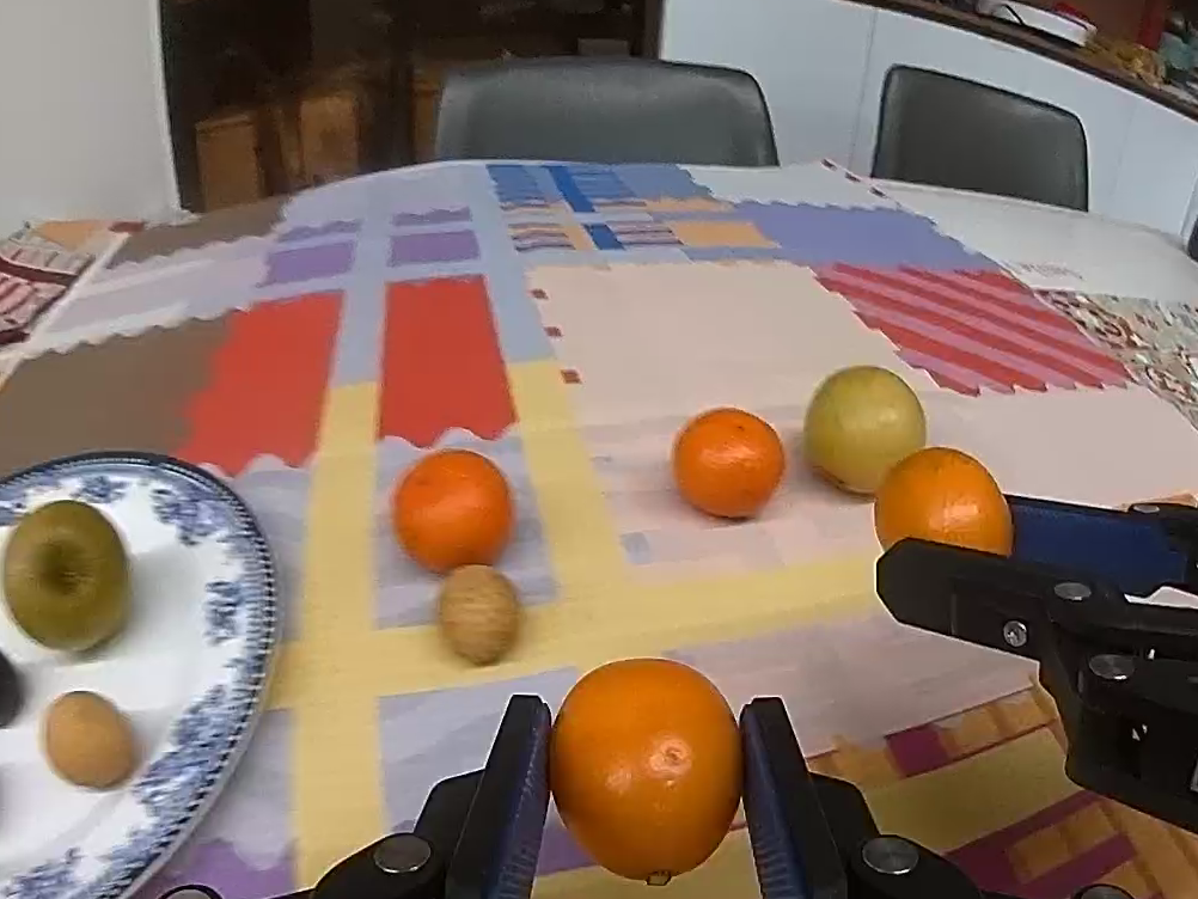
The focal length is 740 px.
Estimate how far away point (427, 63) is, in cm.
105.7
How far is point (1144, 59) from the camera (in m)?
1.403
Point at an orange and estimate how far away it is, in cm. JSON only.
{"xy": [642, 768], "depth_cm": 10.5}
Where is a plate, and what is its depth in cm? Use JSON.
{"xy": [57, 855], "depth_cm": 13.5}
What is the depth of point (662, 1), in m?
0.950
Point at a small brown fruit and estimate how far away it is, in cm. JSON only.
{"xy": [476, 612], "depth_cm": 20.3}
